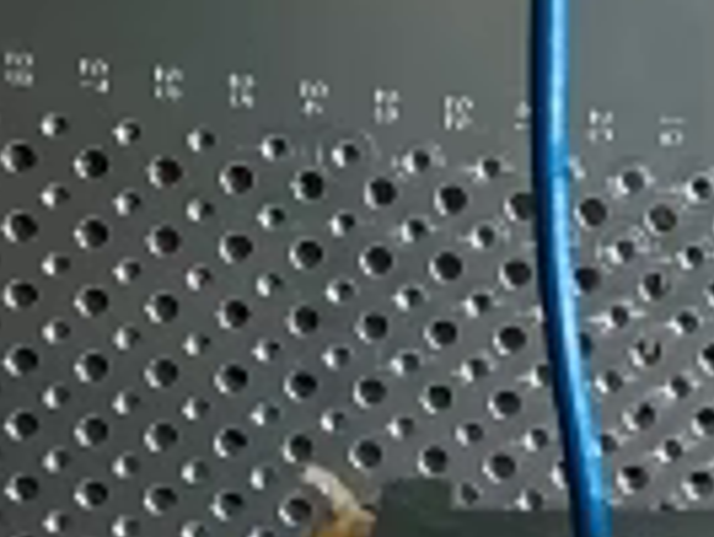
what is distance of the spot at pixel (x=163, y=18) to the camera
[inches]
18.0 in
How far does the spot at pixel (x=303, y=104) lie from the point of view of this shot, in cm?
45.8 cm
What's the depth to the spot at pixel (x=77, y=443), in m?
0.495 m
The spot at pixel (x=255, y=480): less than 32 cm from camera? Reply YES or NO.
NO
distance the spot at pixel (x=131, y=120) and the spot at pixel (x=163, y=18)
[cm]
3.0 cm
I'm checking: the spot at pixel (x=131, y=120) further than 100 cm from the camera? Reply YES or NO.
NO
